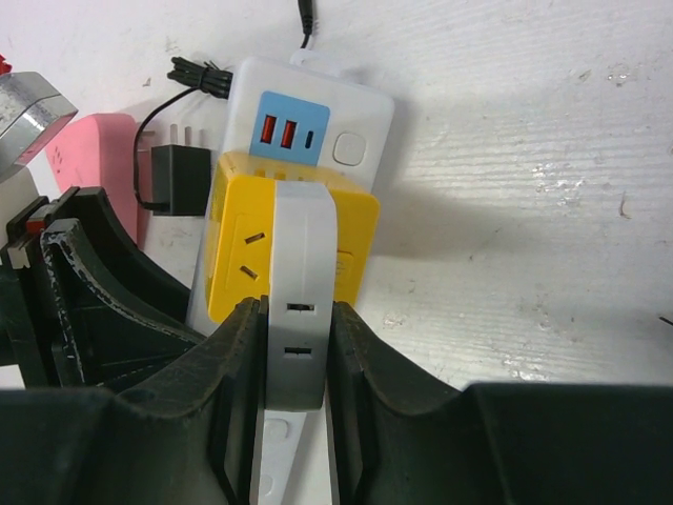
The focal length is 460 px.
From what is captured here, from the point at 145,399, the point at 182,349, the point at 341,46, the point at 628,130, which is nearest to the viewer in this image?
the point at 145,399

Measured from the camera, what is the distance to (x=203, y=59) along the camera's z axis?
0.321m

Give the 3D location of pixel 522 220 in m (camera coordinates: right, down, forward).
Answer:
(0.085, -0.015, 0.217)

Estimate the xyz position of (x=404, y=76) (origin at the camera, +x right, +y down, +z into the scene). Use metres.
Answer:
(0.035, -0.093, 0.242)

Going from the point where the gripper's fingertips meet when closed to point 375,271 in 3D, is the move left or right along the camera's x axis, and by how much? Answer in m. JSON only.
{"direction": "right", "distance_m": 0.036}

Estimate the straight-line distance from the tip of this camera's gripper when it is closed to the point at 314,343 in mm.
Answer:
27

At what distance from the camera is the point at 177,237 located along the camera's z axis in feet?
1.151

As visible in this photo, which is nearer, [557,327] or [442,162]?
[557,327]

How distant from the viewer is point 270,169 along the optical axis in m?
0.192

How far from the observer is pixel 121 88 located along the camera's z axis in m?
0.377

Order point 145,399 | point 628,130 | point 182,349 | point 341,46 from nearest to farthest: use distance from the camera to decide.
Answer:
point 145,399 → point 628,130 → point 182,349 → point 341,46

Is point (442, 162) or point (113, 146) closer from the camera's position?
point (442, 162)

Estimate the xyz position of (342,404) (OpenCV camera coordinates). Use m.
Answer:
(0.001, 0.034, 0.103)

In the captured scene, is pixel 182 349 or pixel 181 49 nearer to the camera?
pixel 182 349

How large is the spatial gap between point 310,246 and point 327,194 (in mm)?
21

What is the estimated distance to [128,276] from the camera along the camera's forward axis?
243 mm

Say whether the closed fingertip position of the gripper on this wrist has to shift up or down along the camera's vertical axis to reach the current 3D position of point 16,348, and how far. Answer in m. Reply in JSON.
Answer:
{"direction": "down", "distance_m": 0.024}

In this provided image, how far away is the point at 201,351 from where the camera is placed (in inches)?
3.76

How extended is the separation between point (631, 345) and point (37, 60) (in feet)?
1.847

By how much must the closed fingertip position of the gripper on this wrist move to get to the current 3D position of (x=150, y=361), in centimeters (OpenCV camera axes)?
(-7.5, 3.4, 6.3)

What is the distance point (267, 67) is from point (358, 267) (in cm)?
10.1

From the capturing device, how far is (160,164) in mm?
303

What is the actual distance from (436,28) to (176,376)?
0.711 feet

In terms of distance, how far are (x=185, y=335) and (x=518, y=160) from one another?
177 mm

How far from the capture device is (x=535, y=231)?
215mm

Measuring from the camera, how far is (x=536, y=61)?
0.685ft

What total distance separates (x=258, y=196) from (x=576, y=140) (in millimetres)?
139
